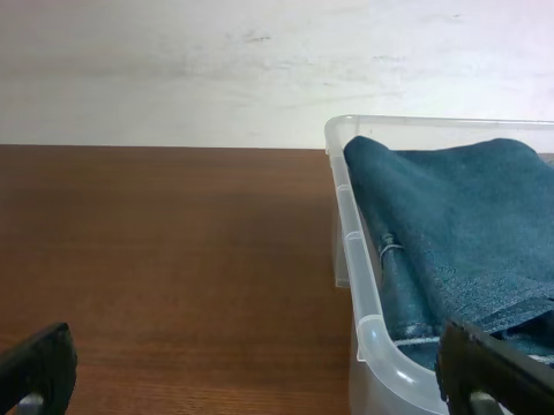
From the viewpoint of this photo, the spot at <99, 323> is 12.2in away.
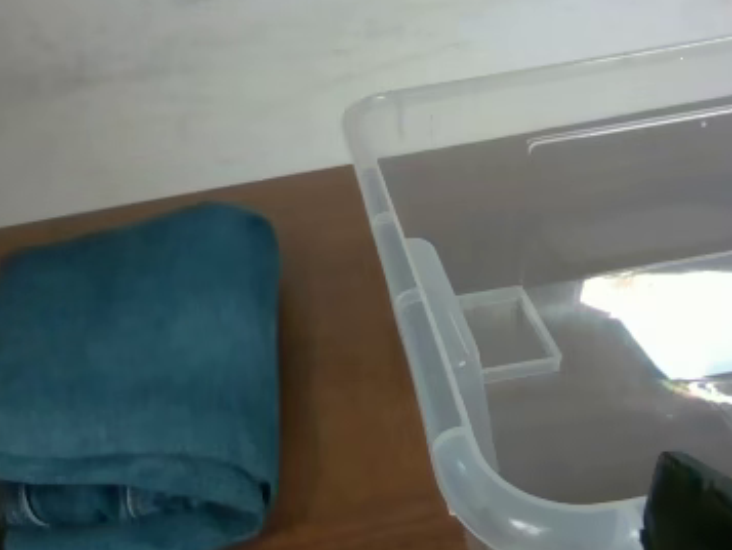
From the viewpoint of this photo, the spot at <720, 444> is 11.9in away.
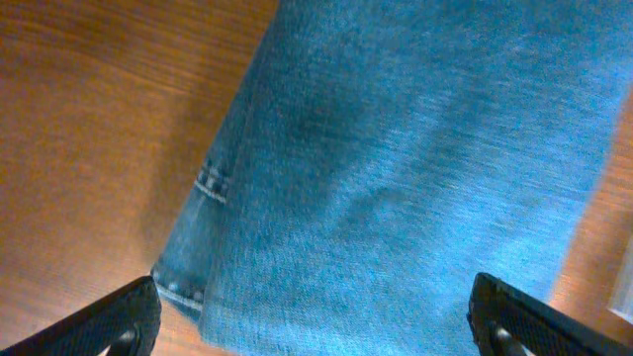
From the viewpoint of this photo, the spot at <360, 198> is 5.8in away.
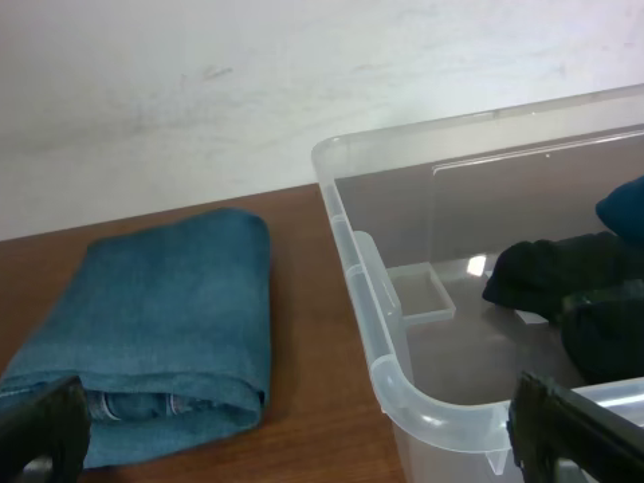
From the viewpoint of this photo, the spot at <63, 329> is 12.5in away.
